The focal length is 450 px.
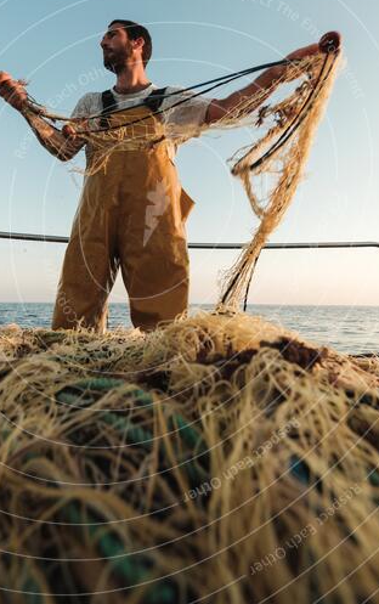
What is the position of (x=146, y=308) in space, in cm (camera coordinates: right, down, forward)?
(-24, 2, 249)

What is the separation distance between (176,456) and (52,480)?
0.16m

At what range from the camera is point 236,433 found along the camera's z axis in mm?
634

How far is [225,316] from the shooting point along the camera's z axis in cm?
104

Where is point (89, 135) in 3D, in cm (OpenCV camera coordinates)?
(-59, -97, 248)

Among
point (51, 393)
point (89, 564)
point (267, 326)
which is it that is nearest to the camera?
point (89, 564)

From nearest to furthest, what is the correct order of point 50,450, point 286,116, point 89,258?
point 50,450, point 286,116, point 89,258

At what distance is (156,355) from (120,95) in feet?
7.62

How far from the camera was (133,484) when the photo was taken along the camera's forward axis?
59 centimetres

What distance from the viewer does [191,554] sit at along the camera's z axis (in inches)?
20.4

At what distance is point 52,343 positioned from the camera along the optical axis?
120cm

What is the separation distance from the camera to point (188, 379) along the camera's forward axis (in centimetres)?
75

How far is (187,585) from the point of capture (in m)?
0.49

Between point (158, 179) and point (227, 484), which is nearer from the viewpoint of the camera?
point (227, 484)

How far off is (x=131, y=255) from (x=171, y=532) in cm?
208

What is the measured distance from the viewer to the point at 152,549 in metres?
0.52

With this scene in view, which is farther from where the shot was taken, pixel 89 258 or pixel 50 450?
pixel 89 258

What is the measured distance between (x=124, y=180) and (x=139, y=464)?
2.10 m

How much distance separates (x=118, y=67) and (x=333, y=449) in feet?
9.22

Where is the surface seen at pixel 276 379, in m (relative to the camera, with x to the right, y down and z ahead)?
(0.13, 0.12, 0.73)

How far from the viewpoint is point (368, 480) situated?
23.7 inches

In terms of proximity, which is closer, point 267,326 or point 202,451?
point 202,451

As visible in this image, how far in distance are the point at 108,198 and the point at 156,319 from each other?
0.73 metres
